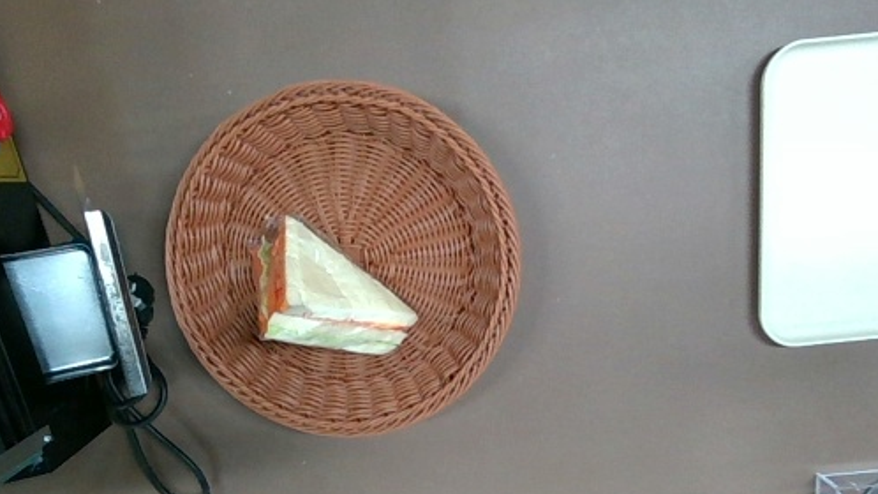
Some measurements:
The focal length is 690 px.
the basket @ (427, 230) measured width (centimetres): 29.0
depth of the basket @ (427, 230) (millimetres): 594
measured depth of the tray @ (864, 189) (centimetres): 59.8
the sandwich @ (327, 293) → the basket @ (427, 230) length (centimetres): 12.0
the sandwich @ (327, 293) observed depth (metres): 0.524
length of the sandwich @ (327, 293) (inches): 5.2
